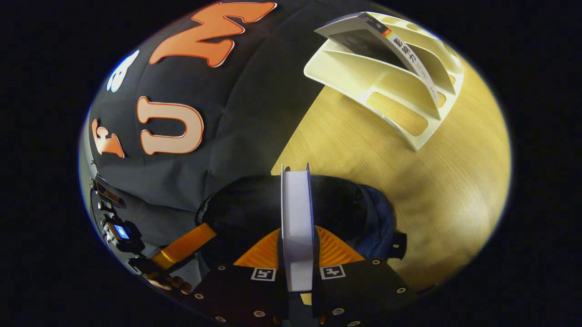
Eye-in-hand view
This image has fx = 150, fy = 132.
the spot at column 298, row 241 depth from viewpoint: 5 inches
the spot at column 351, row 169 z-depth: 13 inches
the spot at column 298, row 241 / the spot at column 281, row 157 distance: 23 inches
